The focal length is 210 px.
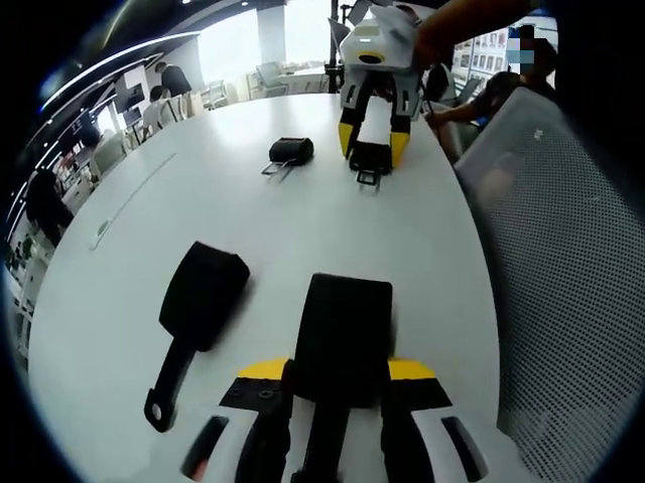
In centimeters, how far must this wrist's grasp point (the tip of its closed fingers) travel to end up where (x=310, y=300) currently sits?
3.8

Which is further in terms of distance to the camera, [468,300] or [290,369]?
[468,300]

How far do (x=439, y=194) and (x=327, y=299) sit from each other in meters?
0.189

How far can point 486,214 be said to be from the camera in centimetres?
19.8

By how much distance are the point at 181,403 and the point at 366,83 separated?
37.1cm

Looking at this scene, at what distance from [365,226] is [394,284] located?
6.0 centimetres

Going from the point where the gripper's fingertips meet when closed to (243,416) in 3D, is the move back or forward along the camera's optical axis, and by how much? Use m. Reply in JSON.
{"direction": "back", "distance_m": 0.066}

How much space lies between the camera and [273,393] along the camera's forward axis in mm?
66

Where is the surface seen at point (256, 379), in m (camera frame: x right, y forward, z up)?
(-0.032, 0.075, -0.051)

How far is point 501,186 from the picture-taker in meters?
0.177

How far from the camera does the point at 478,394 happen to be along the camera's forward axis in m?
0.099

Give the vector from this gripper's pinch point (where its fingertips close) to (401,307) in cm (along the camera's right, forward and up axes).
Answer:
(4.5, 2.7, 2.3)

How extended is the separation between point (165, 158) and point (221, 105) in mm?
4247

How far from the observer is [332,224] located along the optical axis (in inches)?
7.47

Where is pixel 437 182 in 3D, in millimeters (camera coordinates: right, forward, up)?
(131, 233, 94)

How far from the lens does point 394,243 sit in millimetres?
177

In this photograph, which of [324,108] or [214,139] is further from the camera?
[324,108]

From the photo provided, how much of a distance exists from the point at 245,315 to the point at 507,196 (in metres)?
0.276

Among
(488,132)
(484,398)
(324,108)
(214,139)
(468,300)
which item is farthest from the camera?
(324,108)

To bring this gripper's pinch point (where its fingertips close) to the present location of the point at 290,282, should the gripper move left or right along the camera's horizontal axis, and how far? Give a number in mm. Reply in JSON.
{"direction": "left", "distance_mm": 35}

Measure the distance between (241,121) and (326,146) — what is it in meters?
0.307

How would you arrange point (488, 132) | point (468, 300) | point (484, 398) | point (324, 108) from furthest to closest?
point (324, 108)
point (488, 132)
point (468, 300)
point (484, 398)

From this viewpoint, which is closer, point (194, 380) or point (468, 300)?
point (194, 380)

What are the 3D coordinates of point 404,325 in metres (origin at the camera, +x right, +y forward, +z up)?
(0.049, 0.135, -0.047)

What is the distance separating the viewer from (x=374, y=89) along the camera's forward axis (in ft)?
0.716

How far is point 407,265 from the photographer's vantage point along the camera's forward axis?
0.163m

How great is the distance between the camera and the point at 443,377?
0.111 m
